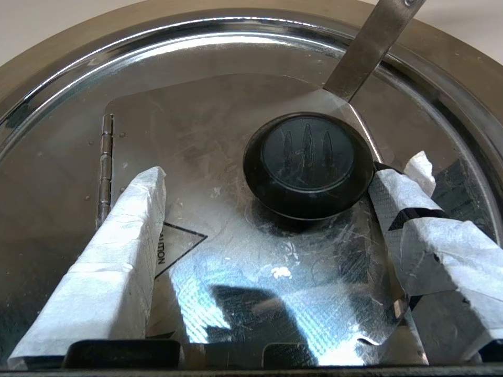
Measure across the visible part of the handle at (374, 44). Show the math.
Actual size ≈ 1.4 cm
Endpoints: (358, 32), (386, 53)
Size in pixels = √((386 − 358)² + (53 − 32)²) = 35 px
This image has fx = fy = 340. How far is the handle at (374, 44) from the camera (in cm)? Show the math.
Distance from the camera = focal length × actual size ÷ size in pixels = 340 × 1.4 ÷ 35 = 13.6 cm
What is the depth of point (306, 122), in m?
0.118
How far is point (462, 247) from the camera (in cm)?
7.9
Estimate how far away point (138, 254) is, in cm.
8.4
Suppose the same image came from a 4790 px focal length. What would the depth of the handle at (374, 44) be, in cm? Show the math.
Distance from the camera = focal length × actual size ÷ size in pixels = 4790 × 1.4 ÷ 35 = 191.6 cm
